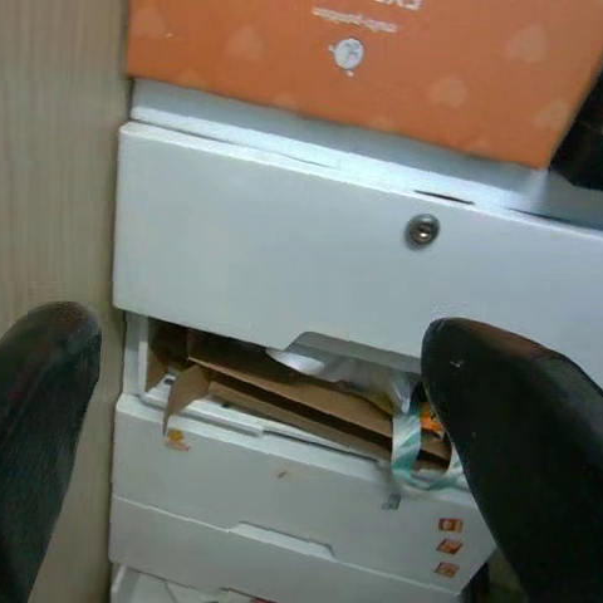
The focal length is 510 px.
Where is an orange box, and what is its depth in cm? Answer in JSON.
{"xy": [489, 78], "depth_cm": 29.7}
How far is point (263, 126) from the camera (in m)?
0.346
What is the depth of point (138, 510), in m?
0.587
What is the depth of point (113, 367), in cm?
47.9
